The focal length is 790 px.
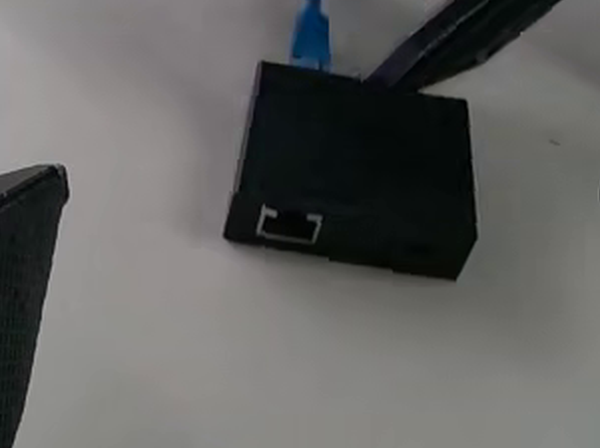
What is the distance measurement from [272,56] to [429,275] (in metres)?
0.076

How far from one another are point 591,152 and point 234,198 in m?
0.104

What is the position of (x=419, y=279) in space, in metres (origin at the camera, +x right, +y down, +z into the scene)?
(0.028, 0.013, 0.191)

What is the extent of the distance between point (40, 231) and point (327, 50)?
0.145 meters

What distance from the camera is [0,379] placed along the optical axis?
80 mm

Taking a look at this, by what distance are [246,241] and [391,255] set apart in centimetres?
3.5

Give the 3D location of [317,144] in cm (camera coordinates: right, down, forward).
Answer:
(0.4, -2.0, 19.2)

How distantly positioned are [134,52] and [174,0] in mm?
24

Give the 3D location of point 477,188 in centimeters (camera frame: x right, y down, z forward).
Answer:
(4.6, -1.0, 20.7)

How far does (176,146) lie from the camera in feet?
0.657

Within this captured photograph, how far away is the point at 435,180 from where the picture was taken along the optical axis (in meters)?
0.193

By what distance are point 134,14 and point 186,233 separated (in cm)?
7.6

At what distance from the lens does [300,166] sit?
188mm

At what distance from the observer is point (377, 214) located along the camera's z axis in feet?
0.607

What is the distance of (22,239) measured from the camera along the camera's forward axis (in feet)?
0.284

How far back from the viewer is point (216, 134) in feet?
0.670

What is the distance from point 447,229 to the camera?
18.6 cm

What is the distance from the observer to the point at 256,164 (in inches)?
7.35
